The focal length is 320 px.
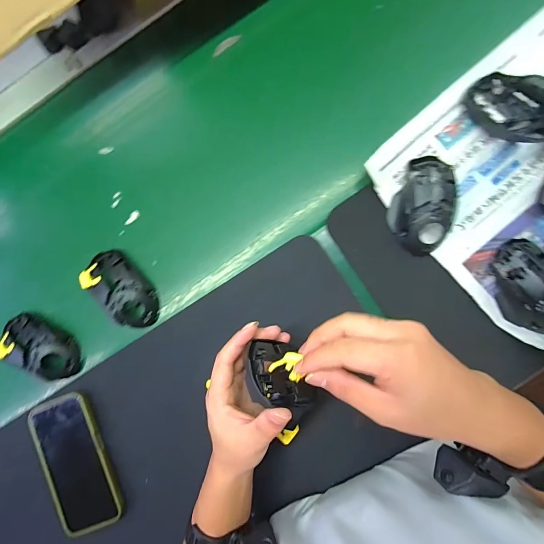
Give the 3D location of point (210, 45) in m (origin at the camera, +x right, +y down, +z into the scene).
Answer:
(-0.088, -0.323, 0.455)

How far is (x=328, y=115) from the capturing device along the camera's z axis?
22.26 inches

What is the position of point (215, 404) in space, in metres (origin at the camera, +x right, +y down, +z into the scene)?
(-0.051, 0.120, 0.289)

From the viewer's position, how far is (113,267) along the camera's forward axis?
0.422m

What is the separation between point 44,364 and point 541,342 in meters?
0.613

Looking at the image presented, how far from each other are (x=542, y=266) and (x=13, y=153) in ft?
2.477

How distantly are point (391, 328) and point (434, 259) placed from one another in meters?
0.211

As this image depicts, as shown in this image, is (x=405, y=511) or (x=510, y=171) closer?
(x=405, y=511)

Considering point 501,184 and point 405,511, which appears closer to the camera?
point 405,511

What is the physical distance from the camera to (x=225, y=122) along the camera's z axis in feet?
1.655

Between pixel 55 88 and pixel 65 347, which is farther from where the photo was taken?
pixel 55 88

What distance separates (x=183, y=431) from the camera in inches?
16.83

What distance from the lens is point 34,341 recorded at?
0.417 metres

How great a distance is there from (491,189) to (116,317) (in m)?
0.500

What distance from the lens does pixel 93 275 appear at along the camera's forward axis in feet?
1.403

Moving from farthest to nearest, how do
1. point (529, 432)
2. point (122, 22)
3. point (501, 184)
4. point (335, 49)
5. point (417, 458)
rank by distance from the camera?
1. point (335, 49)
2. point (122, 22)
3. point (501, 184)
4. point (417, 458)
5. point (529, 432)

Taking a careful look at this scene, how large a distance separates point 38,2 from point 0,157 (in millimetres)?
278

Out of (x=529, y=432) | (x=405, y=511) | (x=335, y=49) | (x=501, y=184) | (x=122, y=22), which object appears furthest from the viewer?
(x=335, y=49)

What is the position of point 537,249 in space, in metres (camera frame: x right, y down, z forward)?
(0.315, -0.027, 0.379)

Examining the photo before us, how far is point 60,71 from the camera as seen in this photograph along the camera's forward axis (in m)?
0.483

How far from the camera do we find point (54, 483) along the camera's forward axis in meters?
0.410

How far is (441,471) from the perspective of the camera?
0.895 ft

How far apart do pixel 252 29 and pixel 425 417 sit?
1.727 feet
